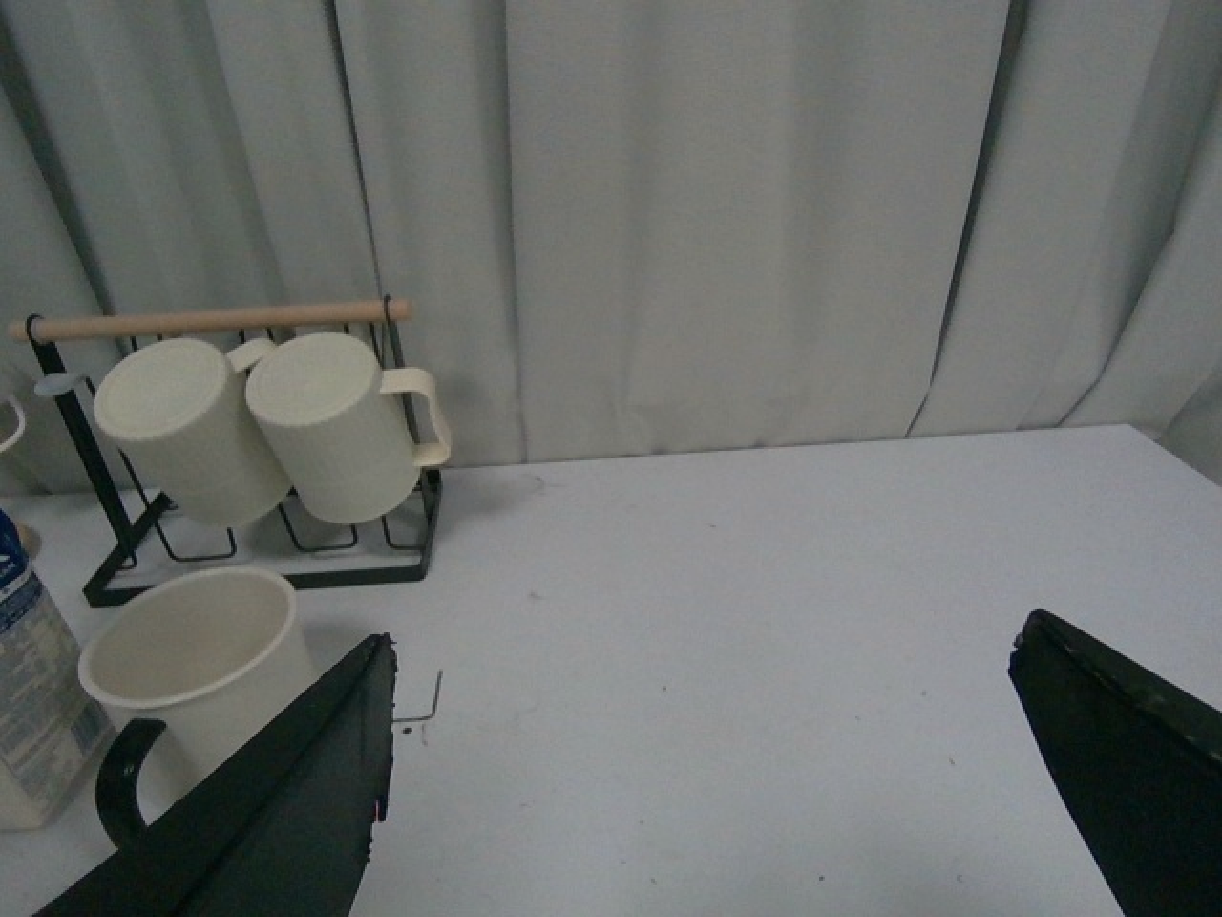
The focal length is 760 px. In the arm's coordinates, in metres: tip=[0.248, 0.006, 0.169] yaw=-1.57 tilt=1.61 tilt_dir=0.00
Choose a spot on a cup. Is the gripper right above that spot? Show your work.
Cup: pixel (319, 396)
Where the gripper would land: below the picture
Error right in the picture ≈ -0.173 m
Error up in the picture ≈ 0.314 m
Picture right, in the arm's axes = (cos(yaw), sin(yaw)) = (cos(-1.57), sin(-1.57)) = (0.001, -1.000)
Picture up, in the arm's axes = (-sin(yaw), cos(yaw)) = (1.000, 0.001)
Move = error right × picture right + error up × picture up = -0.173 × (0.001, -1.000) + 0.314 × (1.000, 0.001) = (0.314, 0.173) m
Target = tip + move = (0.248, 0.006) + (0.314, 0.173) = (0.562, 0.179) m
Distance to move = √(0.314² + 0.173²) = 0.359 m
Lined up (within 0.02 m)? 0.359 ≥ 0.02, so no
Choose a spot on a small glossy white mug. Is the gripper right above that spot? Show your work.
Small glossy white mug: pixel (205, 654)
Where the gripper would land: below the picture
Error right in the picture ≈ -0.232 m
Error up in the picture ≈ 0.233 m
Picture right, in the arm's axes = (cos(yaw), sin(yaw)) = (cos(-1.57), sin(-1.57)) = (0.001, -1.000)
Picture up, in the arm's axes = (-sin(yaw), cos(yaw)) = (1.000, 0.001)
Move = error right × picture right + error up × picture up = -0.232 × (0.001, -1.000) + 0.233 × (1.000, 0.001) = (0.233, 0.232) m
Target = tip + move = (0.248, 0.006) + (0.233, 0.232) = (0.481, 0.238) m
Distance to move = √(0.233² + 0.232²) = 0.329 m
Lined up (within 0.02 m)? 0.329 ≥ 0.02, so no
